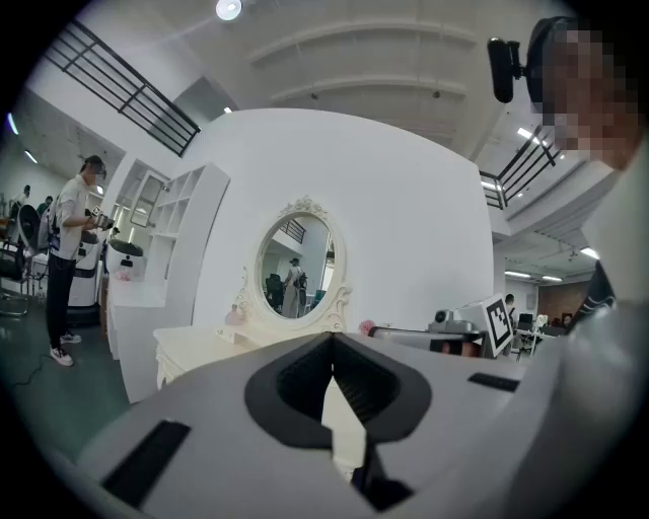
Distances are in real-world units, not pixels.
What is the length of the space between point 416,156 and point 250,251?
3.882ft

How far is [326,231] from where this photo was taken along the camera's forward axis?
810 millimetres

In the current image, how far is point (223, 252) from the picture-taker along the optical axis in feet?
3.227

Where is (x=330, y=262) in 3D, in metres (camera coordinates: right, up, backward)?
(0.018, -0.015, -0.774)

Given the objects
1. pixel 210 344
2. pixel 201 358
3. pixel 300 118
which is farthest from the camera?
pixel 300 118

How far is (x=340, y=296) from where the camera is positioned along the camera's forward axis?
2.252ft

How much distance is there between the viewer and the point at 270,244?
89.0 cm

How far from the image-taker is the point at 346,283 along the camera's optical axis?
698mm

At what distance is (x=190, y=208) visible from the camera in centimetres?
87.7

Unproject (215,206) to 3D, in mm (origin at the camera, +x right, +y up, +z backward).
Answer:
(-928, 443, -1082)

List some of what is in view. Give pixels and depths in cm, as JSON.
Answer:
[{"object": "small pink bottle", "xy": [234, 316], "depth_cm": 72.0}]

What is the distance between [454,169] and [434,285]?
708 mm

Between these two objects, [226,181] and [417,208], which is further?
[226,181]

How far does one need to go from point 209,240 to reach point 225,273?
1.224 ft

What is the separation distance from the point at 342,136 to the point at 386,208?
68.1 cm

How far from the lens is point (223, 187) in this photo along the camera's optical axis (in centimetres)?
111.3

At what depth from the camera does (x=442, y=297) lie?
1.884 ft

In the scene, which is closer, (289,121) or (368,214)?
(368,214)
